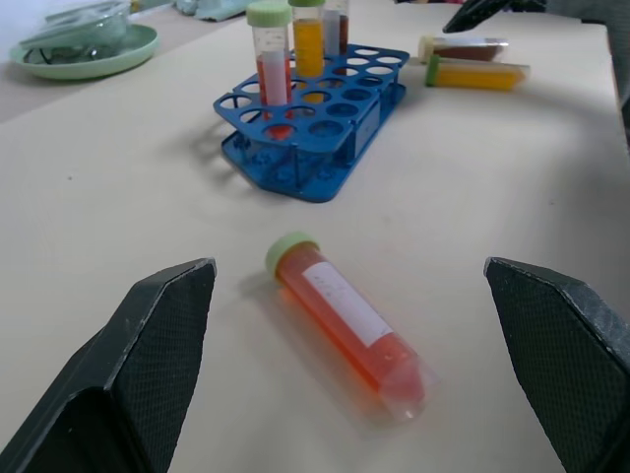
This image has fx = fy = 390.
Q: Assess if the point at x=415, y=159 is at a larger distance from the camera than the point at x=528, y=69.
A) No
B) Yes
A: A
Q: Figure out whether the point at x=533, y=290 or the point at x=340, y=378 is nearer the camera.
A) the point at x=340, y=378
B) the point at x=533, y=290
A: B
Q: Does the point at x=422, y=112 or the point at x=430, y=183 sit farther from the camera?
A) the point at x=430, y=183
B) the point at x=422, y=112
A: B
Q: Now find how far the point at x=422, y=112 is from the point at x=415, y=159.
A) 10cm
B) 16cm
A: A
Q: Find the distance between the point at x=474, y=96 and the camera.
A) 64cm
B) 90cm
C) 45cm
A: C
